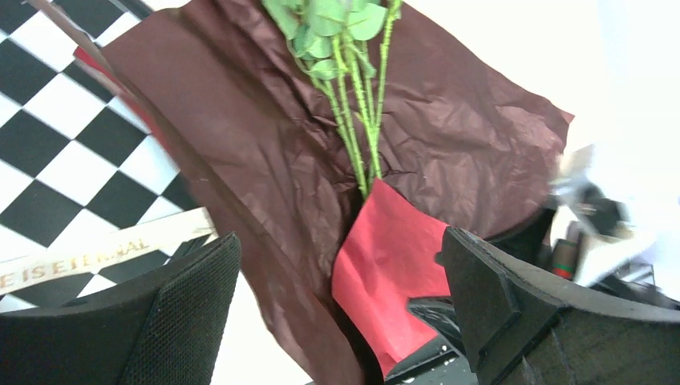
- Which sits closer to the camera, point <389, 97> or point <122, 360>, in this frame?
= point <122, 360>
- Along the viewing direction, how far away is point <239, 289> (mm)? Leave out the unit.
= 322
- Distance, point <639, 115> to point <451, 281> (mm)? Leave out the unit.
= 750
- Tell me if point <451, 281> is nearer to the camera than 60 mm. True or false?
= False.
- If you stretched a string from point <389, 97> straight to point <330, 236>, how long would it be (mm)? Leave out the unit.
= 177
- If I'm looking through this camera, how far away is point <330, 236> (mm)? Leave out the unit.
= 361
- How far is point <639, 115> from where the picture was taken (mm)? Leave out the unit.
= 651
